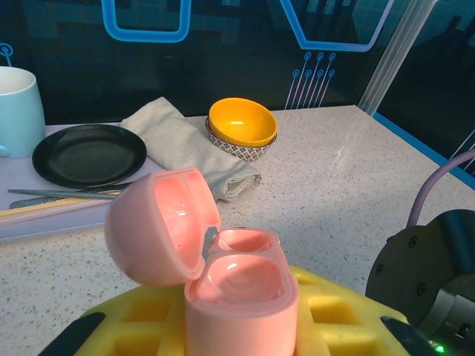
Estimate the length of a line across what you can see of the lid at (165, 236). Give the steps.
Actual size ≈ 2.3 cm
Edges: (145, 176), (181, 283)
Apparent size = sqrt((181 - 145)^2 + (283 - 176)^2) = 113 px
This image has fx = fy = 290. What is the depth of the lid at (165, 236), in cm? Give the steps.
Distance = focal length * actual size / apparent size = 290 * 2.3 / 113 = 5.9 cm
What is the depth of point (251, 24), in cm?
52.8
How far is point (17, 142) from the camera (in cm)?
38.7
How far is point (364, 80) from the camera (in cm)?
76.6
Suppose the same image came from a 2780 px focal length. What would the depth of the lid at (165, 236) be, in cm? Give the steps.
Distance = focal length * actual size / apparent size = 2780 * 2.3 / 113 = 56.6 cm
